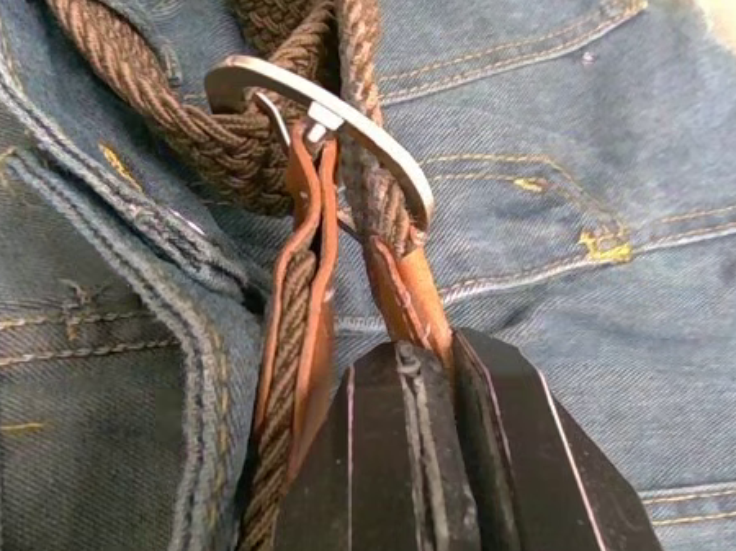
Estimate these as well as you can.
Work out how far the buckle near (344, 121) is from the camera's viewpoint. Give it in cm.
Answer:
approximately 9.3 cm
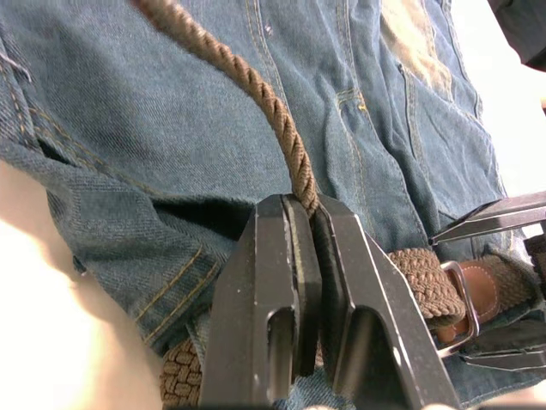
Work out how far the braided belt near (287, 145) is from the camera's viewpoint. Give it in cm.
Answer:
approximately 8.1 cm
